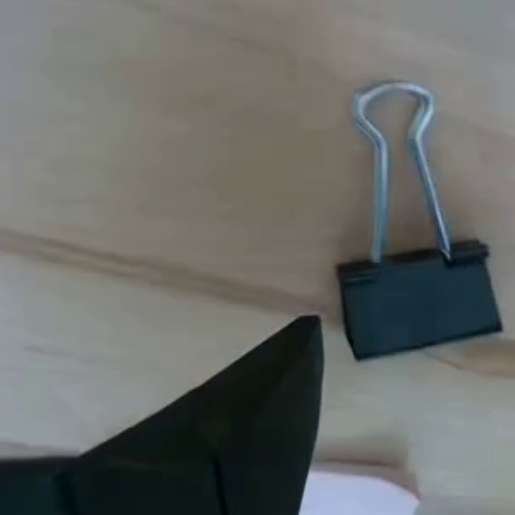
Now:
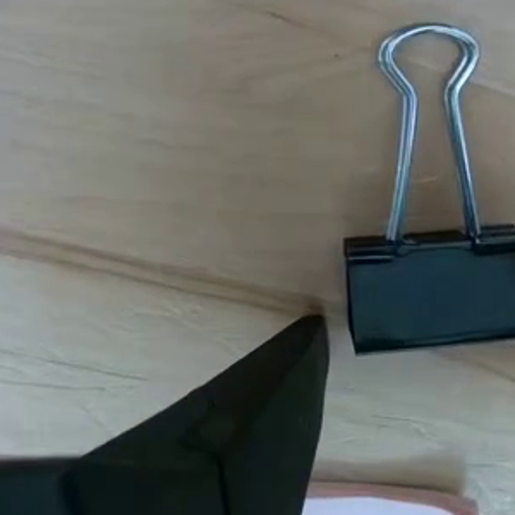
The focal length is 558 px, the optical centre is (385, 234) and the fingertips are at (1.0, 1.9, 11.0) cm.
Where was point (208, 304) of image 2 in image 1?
[179, 295]
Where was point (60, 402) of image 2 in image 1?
[33, 387]
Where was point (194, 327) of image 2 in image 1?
[166, 316]
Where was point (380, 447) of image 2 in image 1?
[331, 427]
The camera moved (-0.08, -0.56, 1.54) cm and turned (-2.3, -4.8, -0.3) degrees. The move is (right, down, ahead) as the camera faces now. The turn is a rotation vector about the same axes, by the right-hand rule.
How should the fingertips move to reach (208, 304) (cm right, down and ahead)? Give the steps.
Match in image 1: (179, 295)
Lens distortion: small
Without the rotation = (179, 295) rotated by (2.3, 4.8, 0.3) degrees = (231, 270)
Parallax in y = 270 - 304 = -34 px
Pixels from centre = 270 - 234 = 36 px
Depth = (focal length * move down - pixels from centre * move ahead) / parallax = (558 * (-0.56) - 36 * 1.54) / (-34) = (-312.48 - 55.44) / (-34) = -367.92 / (-34) = 10.8 cm
Right of the camera = (x - centre x) * depth / focal length = (208 - 385) * 10.8 / 558 = -3.4 cm
Down from the camera = (y - centre y) * depth / focal length = (304 - 234) * 10.8 / 558 = 1.4 cm
Offset = (right, down, depth) - fingertips = (-3.4, 1.4, 10.8) - (1.0, 1.9, 11.0) = (-4.4, -0.5, -0.2) cm
Between the fingers? maybe
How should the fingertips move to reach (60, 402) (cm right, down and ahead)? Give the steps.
Match in image 1: (33, 387)
Lens distortion: small
Without the rotation = (33, 387) rotated by (2.3, 4.8, 0.3) degrees = (98, 355)
Parallax in y = 355 - 402 = -47 px
Pixels from centre = 355 - 234 = 121 px
Depth = (focal length * move down - pixels from centre * move ahead) / parallax = (558 * (-0.56) - 121 * 1.54) / (-47) = (-312.48 - 186.34) / (-47) = -498.82 / (-47) = 10.6 cm
Right of the camera = (x - centre x) * depth / focal length = (60 - 385) * 10.6 / 558 = -6.2 cm
Down from the camera = (y - centre y) * depth / focal length = (402 - 234) * 10.6 / 558 = 3.2 cm
Offset = (right, down, depth) - fingertips = (-6.2, 3.2, 10.6) - (1.0, 1.9, 11.0) = (-7.2, 1.3, -0.4) cm
Between the fingers? no
